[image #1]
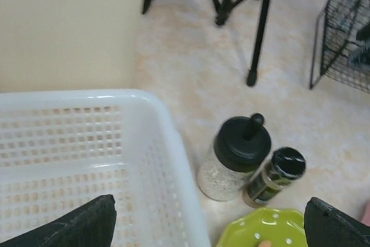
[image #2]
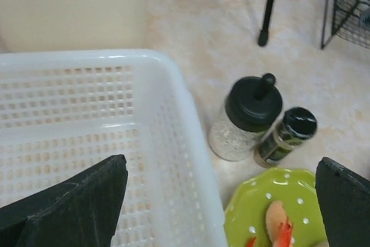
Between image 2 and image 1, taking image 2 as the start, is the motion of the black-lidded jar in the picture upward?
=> no
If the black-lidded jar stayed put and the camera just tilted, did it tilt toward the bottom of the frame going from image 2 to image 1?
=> no
